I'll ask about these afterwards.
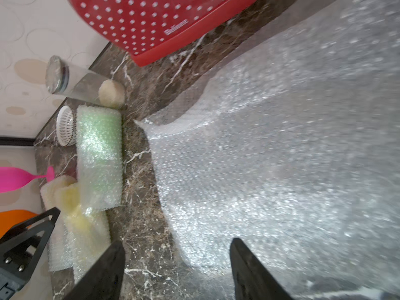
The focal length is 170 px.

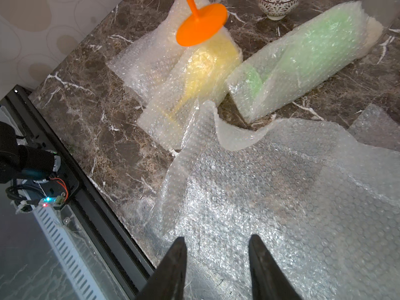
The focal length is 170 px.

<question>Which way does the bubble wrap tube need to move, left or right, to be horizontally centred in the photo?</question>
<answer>left</answer>
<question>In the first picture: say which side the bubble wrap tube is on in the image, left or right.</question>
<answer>left</answer>
